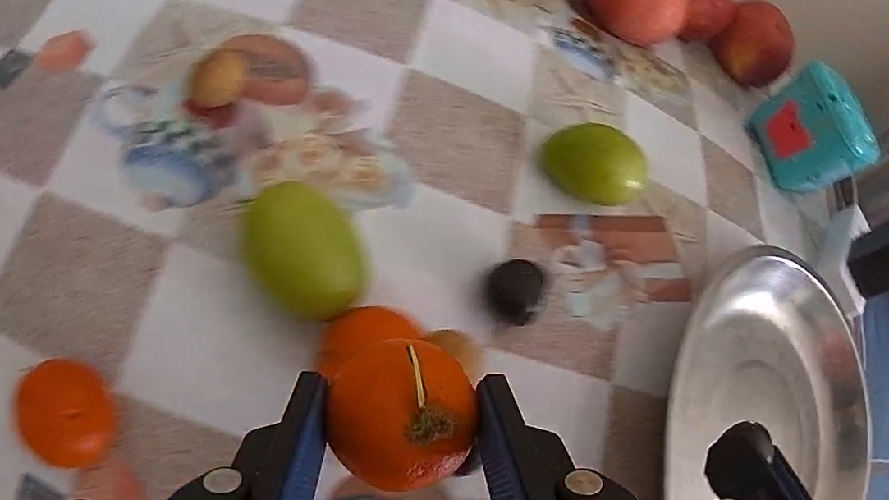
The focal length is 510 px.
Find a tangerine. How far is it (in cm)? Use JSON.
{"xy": [348, 332], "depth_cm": 15.6}
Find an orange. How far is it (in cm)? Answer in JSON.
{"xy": [403, 406], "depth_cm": 10.1}
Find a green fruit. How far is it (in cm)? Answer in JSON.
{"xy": [303, 250], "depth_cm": 15.9}
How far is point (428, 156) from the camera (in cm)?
22.4
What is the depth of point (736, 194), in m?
0.284
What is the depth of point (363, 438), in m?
0.102
